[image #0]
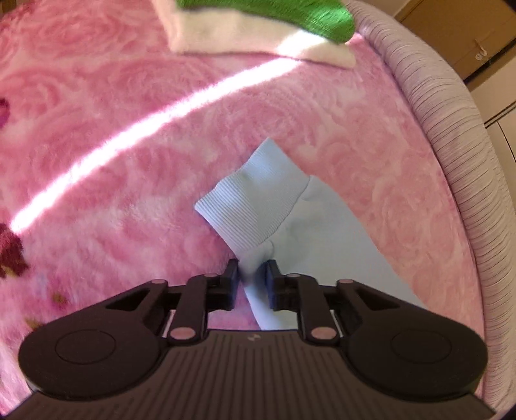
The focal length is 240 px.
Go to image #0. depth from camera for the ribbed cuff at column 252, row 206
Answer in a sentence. The camera is 7 inches from the ribbed cuff at column 252, row 206.
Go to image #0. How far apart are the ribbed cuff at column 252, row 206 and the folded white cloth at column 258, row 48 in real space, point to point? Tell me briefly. Close to 8 inches.
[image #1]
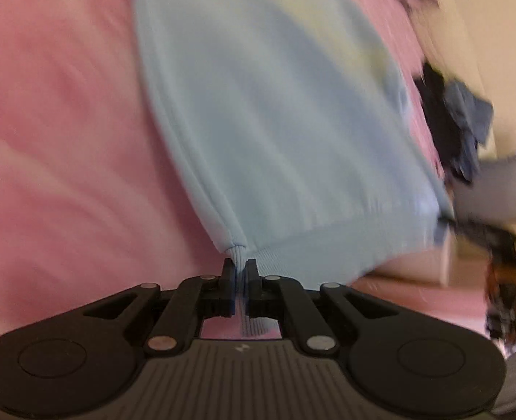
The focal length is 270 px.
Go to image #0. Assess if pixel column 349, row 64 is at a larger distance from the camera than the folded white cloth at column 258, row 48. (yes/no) Yes
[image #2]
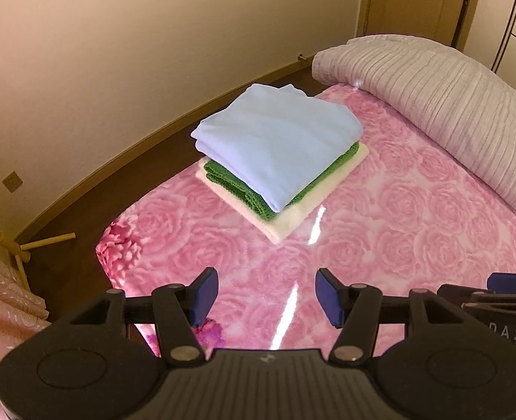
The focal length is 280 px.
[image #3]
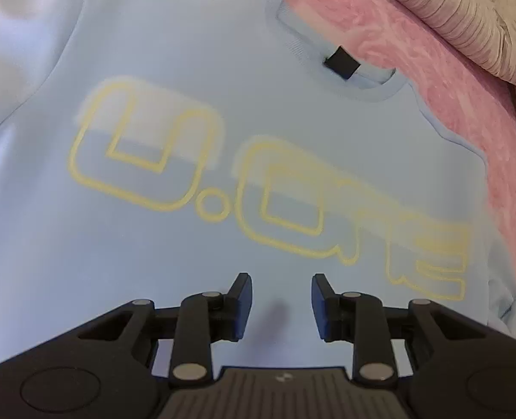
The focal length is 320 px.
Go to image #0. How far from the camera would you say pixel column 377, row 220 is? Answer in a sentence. That's 10 inches.
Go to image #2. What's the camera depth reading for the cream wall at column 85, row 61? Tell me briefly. Roughly 35 inches from the viewpoint.
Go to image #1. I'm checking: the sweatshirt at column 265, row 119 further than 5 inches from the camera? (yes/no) Yes
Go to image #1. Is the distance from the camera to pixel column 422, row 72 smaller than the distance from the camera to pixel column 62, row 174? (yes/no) No
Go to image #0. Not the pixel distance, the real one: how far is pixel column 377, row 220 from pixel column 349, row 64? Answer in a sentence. I get 10 inches.
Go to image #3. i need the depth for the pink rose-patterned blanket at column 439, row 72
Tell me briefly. 16 inches, roughly.
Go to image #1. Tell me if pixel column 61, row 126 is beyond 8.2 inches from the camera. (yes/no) No
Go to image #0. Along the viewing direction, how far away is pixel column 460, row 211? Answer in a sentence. I'd estimate 16 inches.
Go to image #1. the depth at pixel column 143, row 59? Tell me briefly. About 6 inches.
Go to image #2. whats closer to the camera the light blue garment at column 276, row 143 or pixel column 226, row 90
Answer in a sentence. The nearer one is the light blue garment at column 276, row 143.
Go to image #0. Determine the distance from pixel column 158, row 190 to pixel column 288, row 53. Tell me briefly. Around 9 inches, point to point.
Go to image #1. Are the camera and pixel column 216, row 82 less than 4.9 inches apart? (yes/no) No
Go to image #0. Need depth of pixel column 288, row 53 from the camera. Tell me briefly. Approximately 10 inches.
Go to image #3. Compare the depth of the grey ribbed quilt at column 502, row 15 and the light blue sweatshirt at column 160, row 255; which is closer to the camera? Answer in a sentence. It looks like the light blue sweatshirt is nearer.
